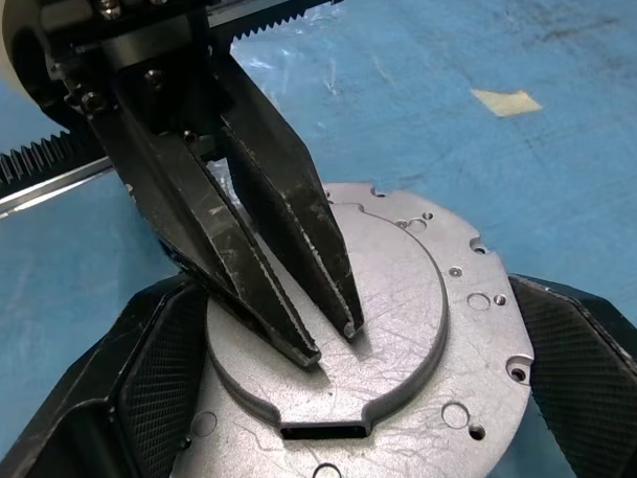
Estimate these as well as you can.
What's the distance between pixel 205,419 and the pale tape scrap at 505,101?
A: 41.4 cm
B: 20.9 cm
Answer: B
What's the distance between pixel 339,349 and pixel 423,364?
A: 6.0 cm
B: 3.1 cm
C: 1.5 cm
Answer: C
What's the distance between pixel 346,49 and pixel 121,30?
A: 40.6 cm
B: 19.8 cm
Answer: B
